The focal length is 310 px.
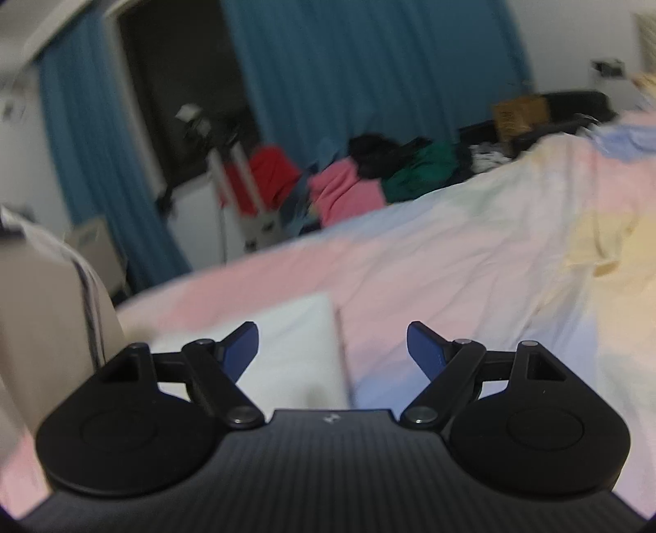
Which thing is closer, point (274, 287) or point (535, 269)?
point (535, 269)

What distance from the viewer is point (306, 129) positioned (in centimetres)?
149.0

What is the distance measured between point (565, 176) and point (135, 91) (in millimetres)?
2285

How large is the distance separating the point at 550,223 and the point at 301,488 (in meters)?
0.468

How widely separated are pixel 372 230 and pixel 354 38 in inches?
52.38

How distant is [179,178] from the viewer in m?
1.753

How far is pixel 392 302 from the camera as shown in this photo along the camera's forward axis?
0.346 m

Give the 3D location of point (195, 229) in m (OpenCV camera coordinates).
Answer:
(-0.871, -0.190, 1.785)

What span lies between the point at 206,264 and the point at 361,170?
3.843 ft

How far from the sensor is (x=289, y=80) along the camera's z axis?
138.1cm

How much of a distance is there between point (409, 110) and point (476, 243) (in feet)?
4.353

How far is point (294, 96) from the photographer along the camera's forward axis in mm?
1416

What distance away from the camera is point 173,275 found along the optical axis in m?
1.776

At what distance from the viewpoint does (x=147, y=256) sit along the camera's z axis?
1712 mm

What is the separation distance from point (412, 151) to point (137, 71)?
1850 millimetres

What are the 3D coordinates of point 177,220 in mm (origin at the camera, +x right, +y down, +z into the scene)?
(-994, -249, 1758)

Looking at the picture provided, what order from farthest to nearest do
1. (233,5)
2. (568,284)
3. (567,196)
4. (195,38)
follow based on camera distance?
1. (195,38)
2. (233,5)
3. (567,196)
4. (568,284)

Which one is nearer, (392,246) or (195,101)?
(392,246)

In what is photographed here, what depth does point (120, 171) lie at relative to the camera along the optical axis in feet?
4.957

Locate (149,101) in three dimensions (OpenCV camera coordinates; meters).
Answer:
(-1.219, -1.044, 1.556)

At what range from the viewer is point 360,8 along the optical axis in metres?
1.218

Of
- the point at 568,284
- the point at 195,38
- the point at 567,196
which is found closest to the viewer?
the point at 568,284
